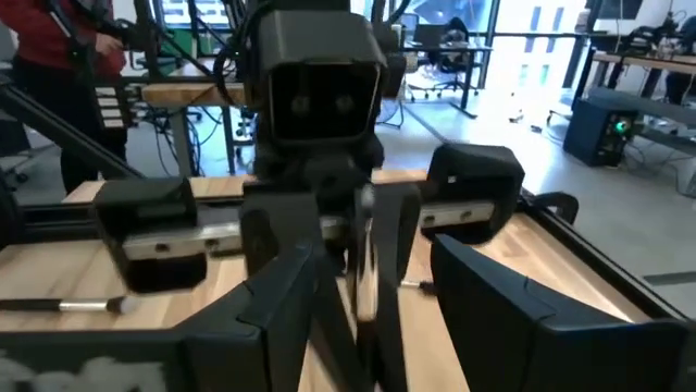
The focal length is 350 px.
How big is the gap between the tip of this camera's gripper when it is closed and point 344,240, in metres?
0.054

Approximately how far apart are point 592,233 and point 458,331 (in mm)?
2387

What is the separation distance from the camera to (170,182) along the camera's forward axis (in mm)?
142

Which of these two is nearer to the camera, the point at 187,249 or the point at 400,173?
the point at 187,249

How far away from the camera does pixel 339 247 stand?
0.536ft

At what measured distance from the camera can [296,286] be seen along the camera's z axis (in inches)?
3.08

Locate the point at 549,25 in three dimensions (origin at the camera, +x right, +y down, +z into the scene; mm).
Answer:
(2348, -1917, 4037)

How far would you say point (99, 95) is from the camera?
1.355 meters

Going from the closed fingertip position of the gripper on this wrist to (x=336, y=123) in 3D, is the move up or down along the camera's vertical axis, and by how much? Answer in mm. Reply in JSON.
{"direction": "up", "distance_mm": 49}

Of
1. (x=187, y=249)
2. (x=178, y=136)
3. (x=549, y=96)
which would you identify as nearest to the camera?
(x=187, y=249)

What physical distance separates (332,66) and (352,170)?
48 millimetres

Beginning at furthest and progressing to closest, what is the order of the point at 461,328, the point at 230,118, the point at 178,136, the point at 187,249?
the point at 230,118 → the point at 178,136 → the point at 187,249 → the point at 461,328

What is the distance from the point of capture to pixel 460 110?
13.668 ft

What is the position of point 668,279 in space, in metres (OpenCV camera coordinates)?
(1.533, 0.414, 1.667)

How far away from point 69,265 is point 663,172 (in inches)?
145.27

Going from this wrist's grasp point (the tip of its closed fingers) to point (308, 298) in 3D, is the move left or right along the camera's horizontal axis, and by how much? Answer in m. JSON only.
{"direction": "left", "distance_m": 0.021}

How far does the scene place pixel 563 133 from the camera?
134.01 inches

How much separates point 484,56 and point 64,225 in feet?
15.655

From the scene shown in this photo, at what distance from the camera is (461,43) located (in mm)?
4240

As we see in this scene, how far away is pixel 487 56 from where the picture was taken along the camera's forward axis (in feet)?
14.269

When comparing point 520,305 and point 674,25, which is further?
point 674,25

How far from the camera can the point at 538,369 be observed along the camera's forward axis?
5.9cm

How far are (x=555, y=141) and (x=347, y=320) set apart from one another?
386.9 centimetres

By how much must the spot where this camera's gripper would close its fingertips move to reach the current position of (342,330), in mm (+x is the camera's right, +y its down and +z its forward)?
(-12, 26, 5)

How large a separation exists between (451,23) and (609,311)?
446.0 cm

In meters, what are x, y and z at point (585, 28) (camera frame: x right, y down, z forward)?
(2.295, -1.562, 3.352)

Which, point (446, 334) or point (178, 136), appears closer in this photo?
point (446, 334)
